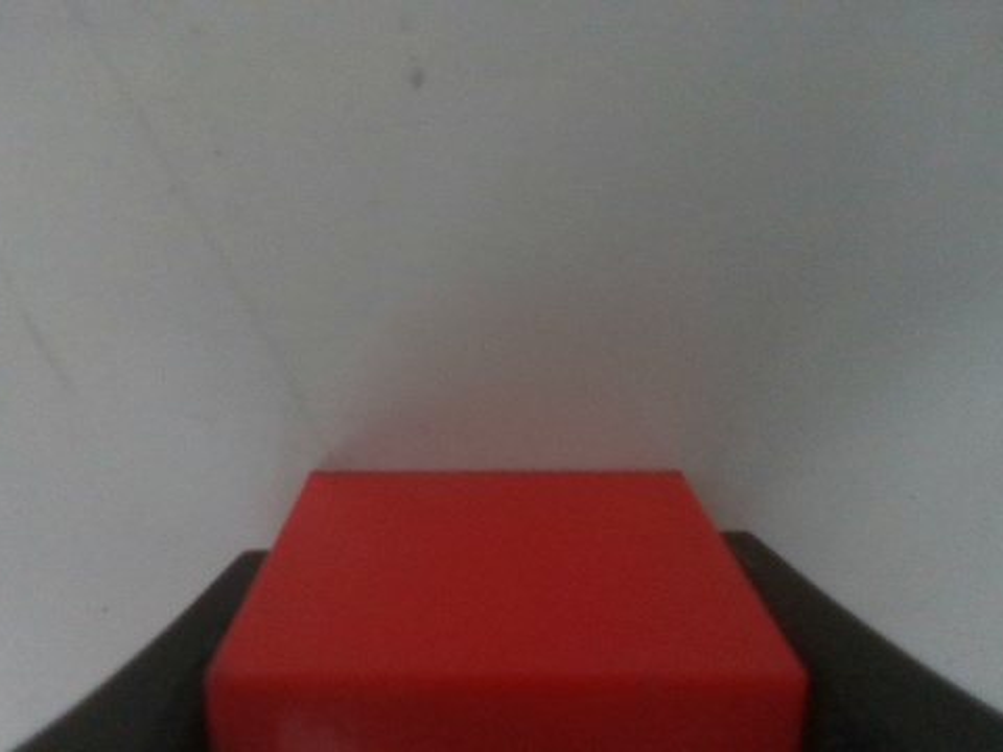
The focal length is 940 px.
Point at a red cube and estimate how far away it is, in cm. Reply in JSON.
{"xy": [498, 613], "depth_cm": 9.6}
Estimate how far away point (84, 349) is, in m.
0.124
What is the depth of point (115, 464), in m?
0.128
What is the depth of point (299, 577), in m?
0.102
